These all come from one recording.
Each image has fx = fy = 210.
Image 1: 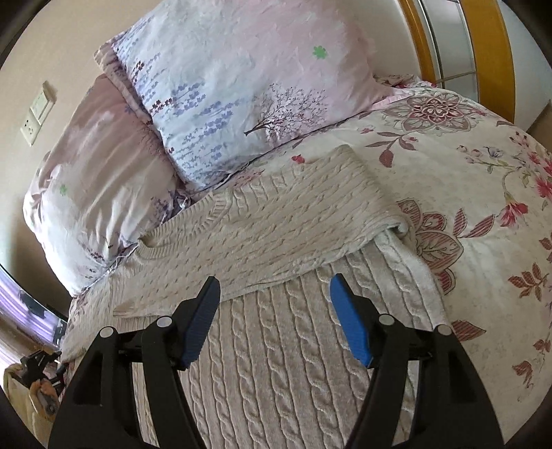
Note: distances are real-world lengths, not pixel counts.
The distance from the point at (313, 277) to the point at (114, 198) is 36 centimeters.
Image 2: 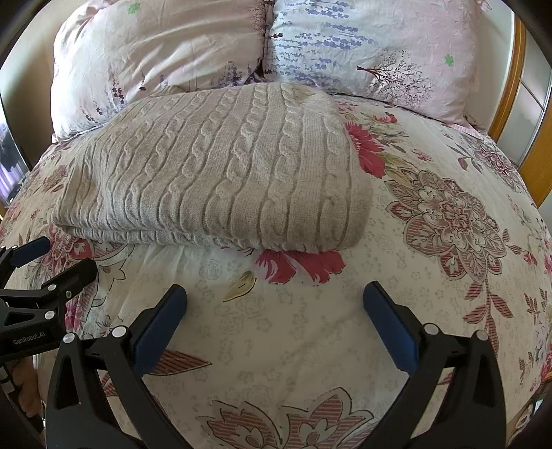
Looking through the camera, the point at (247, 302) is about 10 centimeters away.
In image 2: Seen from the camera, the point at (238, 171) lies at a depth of 11 centimeters.
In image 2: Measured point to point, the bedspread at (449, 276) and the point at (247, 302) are 14 centimeters apart.
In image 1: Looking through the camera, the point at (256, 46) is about 22 centimeters away.
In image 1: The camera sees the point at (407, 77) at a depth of 34 centimeters.
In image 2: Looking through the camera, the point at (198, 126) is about 13 centimeters away.
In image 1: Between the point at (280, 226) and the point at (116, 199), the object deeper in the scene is the point at (116, 199).
